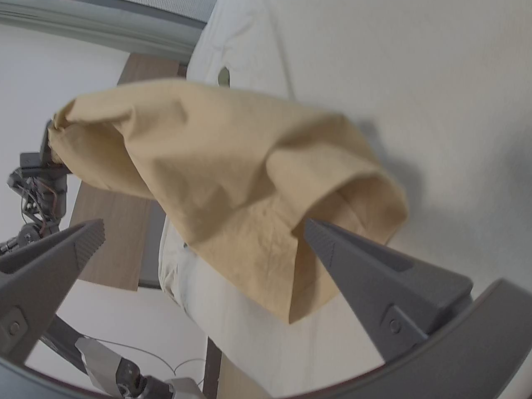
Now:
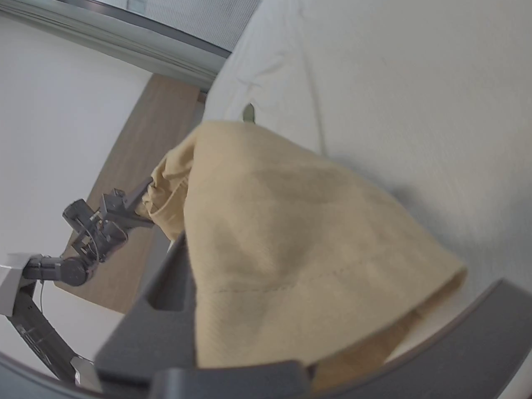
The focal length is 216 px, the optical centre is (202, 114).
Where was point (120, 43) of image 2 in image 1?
[95, 28]
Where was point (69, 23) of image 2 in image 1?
[41, 15]
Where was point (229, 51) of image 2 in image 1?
[204, 22]
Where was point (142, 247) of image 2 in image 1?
[140, 223]
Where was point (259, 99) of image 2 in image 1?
[232, 62]
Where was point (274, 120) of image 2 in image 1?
[247, 78]
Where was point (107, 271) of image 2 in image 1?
[109, 251]
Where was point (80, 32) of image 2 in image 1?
[54, 21]
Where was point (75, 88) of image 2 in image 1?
[55, 79]
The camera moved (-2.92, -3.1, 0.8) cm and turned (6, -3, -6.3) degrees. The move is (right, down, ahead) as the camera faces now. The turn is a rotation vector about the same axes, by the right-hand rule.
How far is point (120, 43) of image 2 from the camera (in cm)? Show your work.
Same point in image 1: (95, 28)
Lens distortion: too large to triangulate
Estimated depth ≈ 161.9 cm
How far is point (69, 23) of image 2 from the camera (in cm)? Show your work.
Same point in image 1: (41, 15)
Lens distortion: too large to triangulate
Estimated depth ≈ 155.5 cm
